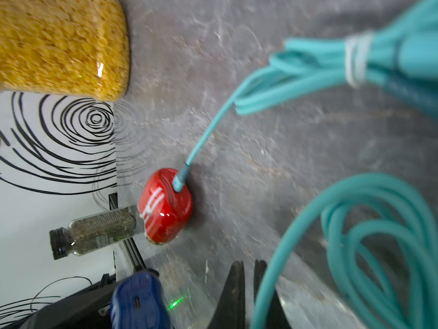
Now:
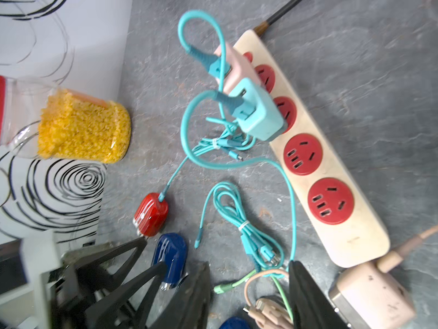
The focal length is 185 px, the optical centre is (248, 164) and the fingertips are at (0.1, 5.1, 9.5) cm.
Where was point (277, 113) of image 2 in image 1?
out of view
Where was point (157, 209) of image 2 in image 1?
[171, 207]
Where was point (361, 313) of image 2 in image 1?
out of view
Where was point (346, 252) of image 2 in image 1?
out of view
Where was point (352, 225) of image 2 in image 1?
out of view
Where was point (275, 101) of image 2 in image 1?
out of view
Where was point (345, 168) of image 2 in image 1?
out of view
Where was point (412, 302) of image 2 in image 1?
out of view
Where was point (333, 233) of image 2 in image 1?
out of view
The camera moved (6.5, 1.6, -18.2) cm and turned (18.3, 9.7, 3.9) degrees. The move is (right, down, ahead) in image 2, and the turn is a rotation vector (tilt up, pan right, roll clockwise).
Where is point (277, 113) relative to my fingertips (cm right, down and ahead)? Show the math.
Same point in image 1: out of view, so can't triangulate
Depth: about 15.7 cm
Right of the camera: about 2.4 cm
Down from the camera: about -4.0 cm
Offset = (right, down, depth) - fingertips = (2.4, -4.0, 15.7) - (0.1, 5.1, 9.5) = (2.3, -9.1, 6.2) cm
Between the fingers? no
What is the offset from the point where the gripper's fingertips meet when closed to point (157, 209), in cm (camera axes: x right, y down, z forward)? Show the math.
Same point in image 1: (171, 207)
Lens distortion: small
Corrected for the turn = (171, 207) rotated by (-18.3, -9.7, -3.9) degrees = (121, 294)
Disparity in y = 294 - 209 = 85 px
Pixels from centre = 294 - 164 = 130 px
Depth = (focal length * move down - pixels from centre * move ahead) / disparity = (185 * 1.6 - 130 * (-18.2)) / 85 = (296 - (-2366)) / 85 = 2662 / 85 = 31.3 cm
Right of the camera: about -15.3 cm
Down from the camera: about 7.1 cm
Offset = (right, down, depth) - fingertips = (-15.3, 7.1, 31.3) - (0.1, 5.1, 9.5) = (-15.4, 2.0, 21.8) cm
Between the fingers? no
